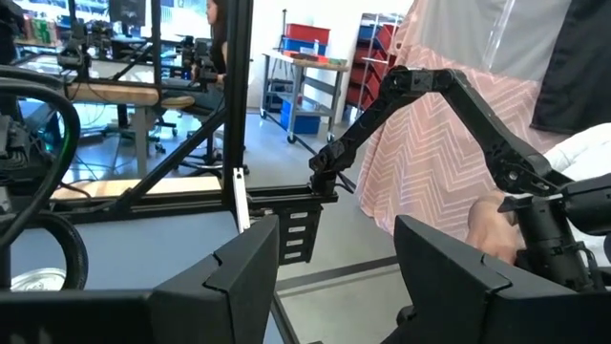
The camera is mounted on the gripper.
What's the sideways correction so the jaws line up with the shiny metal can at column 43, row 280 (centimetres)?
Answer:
27.9 to the left
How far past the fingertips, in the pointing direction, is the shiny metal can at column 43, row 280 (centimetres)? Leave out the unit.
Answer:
15.7
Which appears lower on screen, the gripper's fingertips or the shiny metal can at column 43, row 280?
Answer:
the shiny metal can at column 43, row 280
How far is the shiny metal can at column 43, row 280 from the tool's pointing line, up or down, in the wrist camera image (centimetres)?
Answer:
15.1 down
